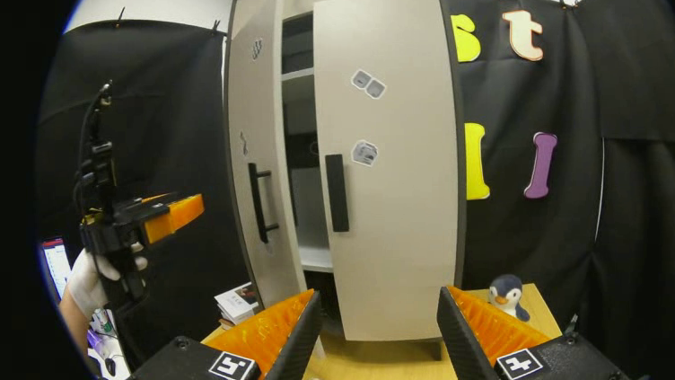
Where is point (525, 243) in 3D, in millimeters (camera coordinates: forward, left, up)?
(879, -750, -243)

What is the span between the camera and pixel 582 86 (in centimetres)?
66.1

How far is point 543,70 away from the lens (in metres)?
0.711

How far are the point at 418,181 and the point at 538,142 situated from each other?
72.1cm

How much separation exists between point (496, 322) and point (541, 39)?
48.26 inches

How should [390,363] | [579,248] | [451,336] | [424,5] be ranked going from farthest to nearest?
[579,248] > [390,363] > [424,5] > [451,336]

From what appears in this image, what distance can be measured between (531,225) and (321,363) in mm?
947

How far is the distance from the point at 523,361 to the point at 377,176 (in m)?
0.409

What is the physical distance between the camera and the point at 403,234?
0.470 metres

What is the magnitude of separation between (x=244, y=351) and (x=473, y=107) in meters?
0.998

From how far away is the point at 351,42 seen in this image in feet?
1.329

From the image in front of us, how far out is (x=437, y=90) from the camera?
1.333ft

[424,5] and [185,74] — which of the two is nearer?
[424,5]

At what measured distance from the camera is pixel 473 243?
0.927m

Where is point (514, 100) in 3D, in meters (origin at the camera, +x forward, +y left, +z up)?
(0.779, -0.631, 0.387)

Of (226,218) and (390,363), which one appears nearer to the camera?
(390,363)

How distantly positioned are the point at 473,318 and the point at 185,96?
1.296 m

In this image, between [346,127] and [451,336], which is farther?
[346,127]

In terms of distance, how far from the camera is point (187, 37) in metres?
0.960

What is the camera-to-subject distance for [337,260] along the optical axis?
49.8 cm

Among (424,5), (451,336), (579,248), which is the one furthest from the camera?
(579,248)

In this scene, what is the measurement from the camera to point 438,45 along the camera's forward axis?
38.6 centimetres

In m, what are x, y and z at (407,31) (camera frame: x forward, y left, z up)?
(0.388, -0.110, 0.320)
